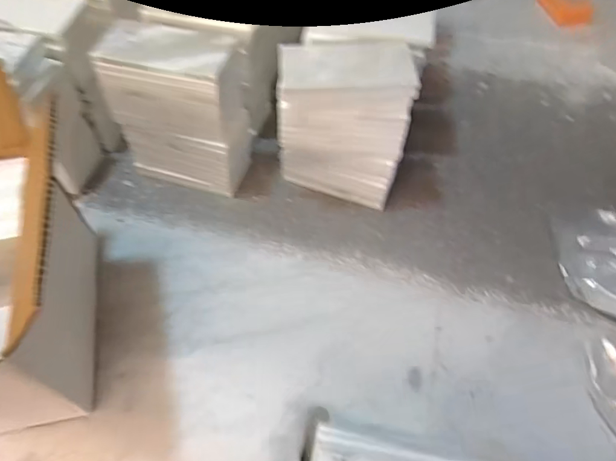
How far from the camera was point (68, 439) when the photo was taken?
46.8cm

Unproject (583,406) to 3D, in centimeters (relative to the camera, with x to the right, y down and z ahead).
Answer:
(28.7, 18.4, 48.4)

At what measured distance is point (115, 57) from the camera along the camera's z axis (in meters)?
0.526

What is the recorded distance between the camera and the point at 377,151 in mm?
583

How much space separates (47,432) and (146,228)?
0.867ft

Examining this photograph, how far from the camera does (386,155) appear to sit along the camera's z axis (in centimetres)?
58.2

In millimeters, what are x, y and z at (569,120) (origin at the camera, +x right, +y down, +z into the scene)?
(419, -177, 745)

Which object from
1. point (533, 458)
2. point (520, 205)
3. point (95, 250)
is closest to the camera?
point (533, 458)

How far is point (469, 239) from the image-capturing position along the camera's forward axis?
627mm

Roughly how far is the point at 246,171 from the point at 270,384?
317mm

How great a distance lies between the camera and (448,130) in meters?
0.725

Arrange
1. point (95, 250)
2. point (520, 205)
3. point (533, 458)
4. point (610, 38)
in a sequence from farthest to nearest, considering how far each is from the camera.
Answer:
point (610, 38) > point (520, 205) > point (95, 250) > point (533, 458)

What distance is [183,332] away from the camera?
21.05 inches

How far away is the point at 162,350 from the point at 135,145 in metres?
0.284

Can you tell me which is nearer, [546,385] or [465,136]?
[546,385]

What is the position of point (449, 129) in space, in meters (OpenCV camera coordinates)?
(0.221, -0.158, 0.726)

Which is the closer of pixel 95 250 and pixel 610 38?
pixel 95 250

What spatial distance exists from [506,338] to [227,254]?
0.354 m

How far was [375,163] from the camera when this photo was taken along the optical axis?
0.597 m

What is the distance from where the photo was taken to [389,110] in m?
0.529

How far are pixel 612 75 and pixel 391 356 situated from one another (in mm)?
668

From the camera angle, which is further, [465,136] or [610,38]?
[610,38]

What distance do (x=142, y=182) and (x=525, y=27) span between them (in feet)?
2.486
